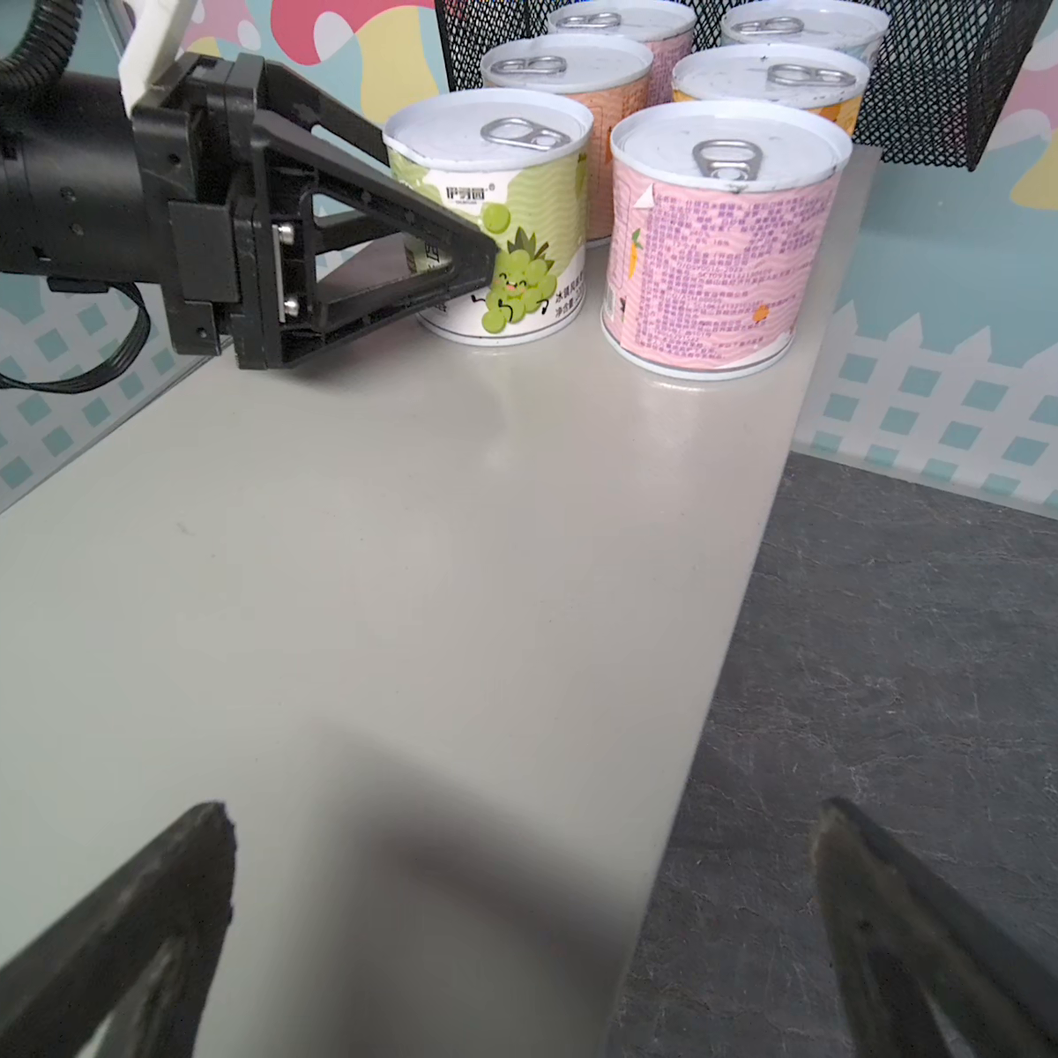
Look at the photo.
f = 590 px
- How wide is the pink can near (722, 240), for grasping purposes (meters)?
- 0.066 m.
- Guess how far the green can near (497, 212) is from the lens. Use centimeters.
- 20.2 cm.
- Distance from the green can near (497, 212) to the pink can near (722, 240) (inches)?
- 2.9 in.
